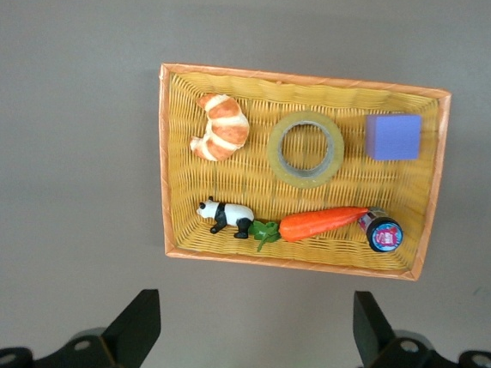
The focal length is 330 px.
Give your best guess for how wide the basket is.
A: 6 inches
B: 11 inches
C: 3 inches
B
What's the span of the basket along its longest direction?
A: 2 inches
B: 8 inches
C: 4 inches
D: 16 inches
D
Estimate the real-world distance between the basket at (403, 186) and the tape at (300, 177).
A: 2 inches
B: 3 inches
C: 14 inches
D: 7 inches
D
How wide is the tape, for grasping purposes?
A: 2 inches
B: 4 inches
B
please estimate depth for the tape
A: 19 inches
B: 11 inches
A
